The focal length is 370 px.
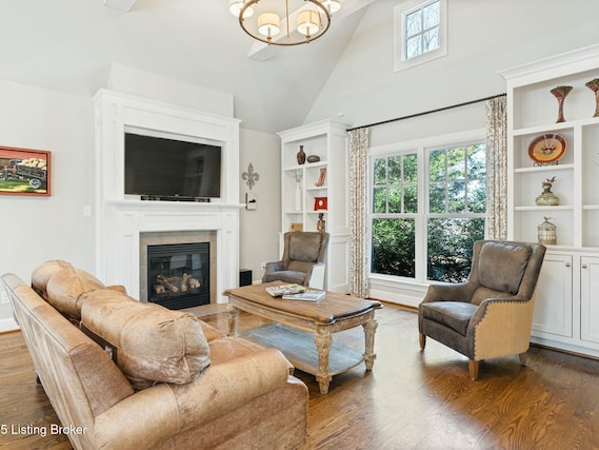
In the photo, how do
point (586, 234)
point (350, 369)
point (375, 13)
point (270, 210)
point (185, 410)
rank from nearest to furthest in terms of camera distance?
point (185, 410) → point (350, 369) → point (586, 234) → point (375, 13) → point (270, 210)

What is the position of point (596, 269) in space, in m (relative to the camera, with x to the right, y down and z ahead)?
(2.50, 0.37, 3.06)

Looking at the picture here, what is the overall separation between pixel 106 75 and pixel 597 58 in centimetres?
486

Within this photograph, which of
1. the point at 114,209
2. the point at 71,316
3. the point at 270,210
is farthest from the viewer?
the point at 270,210

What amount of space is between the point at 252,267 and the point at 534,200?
4.00m

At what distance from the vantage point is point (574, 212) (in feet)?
10.7

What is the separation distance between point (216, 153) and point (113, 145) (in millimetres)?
1348

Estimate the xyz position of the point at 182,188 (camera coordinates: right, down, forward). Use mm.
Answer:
(-1532, -483, 4853)

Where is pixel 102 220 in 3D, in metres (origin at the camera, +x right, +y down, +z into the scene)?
(-2.21, -0.05, 4.18)

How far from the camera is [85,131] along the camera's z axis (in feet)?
14.1

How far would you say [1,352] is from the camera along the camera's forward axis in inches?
130

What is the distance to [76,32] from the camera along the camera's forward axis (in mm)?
3740

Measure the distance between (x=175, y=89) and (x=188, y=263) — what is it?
2.29 meters

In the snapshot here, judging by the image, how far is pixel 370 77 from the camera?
17.3 ft

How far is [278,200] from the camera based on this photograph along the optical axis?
6331mm

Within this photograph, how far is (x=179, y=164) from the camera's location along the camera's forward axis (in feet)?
15.8

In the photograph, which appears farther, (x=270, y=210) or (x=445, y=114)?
(x=270, y=210)

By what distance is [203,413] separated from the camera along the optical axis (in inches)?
51.9

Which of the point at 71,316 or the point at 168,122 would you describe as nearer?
the point at 71,316

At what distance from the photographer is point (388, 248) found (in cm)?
527

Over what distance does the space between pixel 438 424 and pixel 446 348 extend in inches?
52.8

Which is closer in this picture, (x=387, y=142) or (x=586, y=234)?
(x=586, y=234)

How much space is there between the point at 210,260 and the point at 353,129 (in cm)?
281
